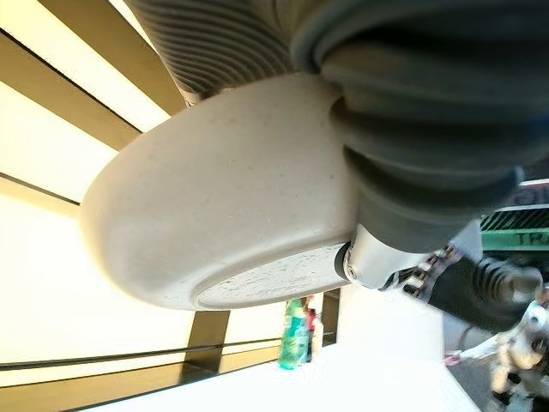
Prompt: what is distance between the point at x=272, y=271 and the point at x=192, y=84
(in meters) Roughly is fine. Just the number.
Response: 0.10

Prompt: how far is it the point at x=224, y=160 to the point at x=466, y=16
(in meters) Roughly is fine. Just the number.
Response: 0.06

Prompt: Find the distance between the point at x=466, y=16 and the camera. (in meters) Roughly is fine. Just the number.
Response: 0.04

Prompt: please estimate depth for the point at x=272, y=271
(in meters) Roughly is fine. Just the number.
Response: 0.15

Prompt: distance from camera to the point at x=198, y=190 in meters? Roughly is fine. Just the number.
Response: 0.09

